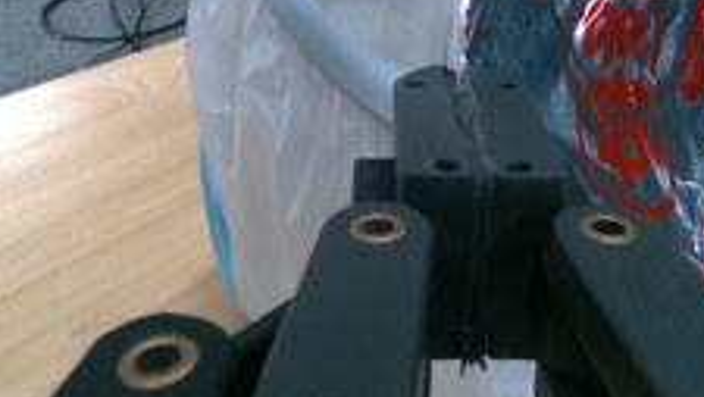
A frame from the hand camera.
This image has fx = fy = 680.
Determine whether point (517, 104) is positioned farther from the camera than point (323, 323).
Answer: yes
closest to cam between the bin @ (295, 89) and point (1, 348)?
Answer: bin @ (295, 89)
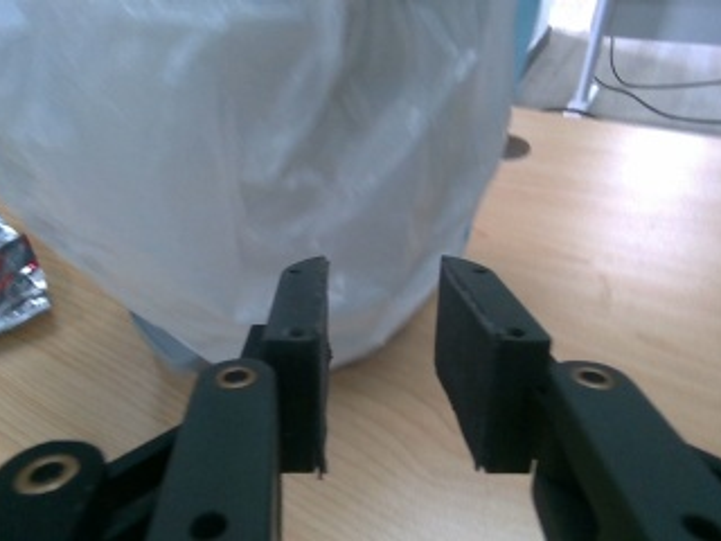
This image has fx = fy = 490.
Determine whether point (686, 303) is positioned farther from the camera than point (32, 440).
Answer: yes
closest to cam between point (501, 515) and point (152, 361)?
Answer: point (501, 515)
